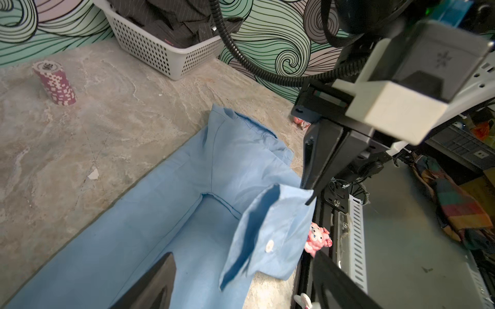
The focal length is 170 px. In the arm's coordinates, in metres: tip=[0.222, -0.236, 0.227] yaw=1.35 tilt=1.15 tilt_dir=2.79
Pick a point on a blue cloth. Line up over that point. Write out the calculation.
Blue cloth: pixel (220, 200)
Going straight down, the gripper lands at: (229, 268)
Gap right in the image ≈ 0.014 m (measured parallel to the ground, though from here the point appears left of the landing spot)
Gap up in the image ≈ 0.123 m
Image right, in the arm's axes = (cos(yaw), sin(yaw)) = (cos(1.35), sin(1.35)) = (0.219, 0.976)
Image up, in the arm's axes = (-sin(yaw), cos(yaw)) = (-0.976, 0.219)
Move = gap right * image right + gap up * image up = 0.014 * (0.219, 0.976) + 0.123 * (-0.976, 0.219) = (-0.117, 0.041) m
Target = tip + move = (0.222, -0.236) + (-0.117, 0.041) = (0.105, -0.195) m
Distance to move = sqrt((-0.117)^2 + 0.041^2) = 0.124 m
Lined up to begin with (within 0.02 m)? 0.124 >= 0.02, so no
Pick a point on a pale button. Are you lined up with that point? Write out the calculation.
Pale button: pixel (269, 248)
Going straight down, the gripper lands at: (229, 268)
Gap right in the image ≈ 0.039 m
Gap up in the image ≈ 0.018 m
Image right, in the arm's axes = (cos(yaw), sin(yaw)) = (cos(1.35), sin(1.35)) = (0.219, 0.976)
Image up, in the arm's axes = (-sin(yaw), cos(yaw)) = (-0.976, 0.219)
Move = gap right * image right + gap up * image up = 0.039 * (0.219, 0.976) + 0.018 * (-0.976, 0.219) = (-0.009, 0.042) m
Target = tip + move = (0.222, -0.236) + (-0.009, 0.042) = (0.213, -0.194) m
Distance to move = sqrt((-0.009)^2 + 0.042^2) = 0.043 m
Lined up (within 0.02 m)? 0.043 >= 0.02, so no
